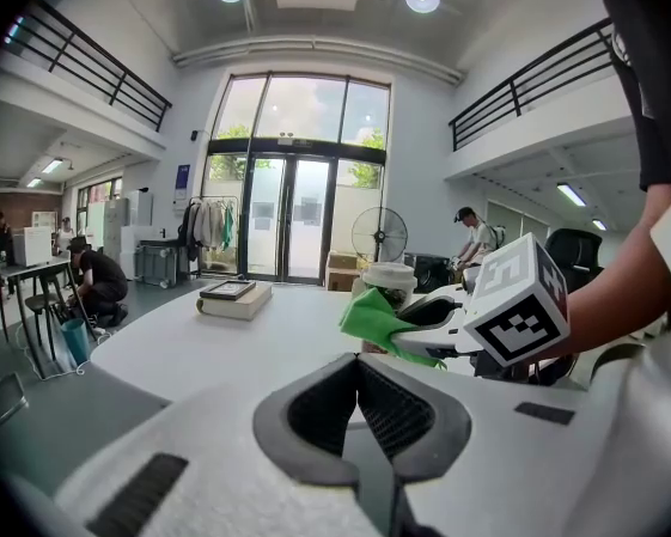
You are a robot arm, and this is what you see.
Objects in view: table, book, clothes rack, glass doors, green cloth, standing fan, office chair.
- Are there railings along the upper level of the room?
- Yes, there are.
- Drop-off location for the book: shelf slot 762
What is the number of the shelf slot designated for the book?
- The book is designated for shelf slot 762.
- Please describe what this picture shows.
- The picture shows a bright, high-ceilinged room in which a gripper is positioned before a white table, with several people present and tall glass doors in the background.
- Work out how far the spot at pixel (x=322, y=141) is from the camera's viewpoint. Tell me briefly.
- Roughly 3.0 meters from the viewpoint.
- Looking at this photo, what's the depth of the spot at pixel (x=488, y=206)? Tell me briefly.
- Somewhere near 3.1 meters.
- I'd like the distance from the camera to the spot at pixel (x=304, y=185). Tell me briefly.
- 3.2 meters from the camera.
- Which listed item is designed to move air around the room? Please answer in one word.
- Fan
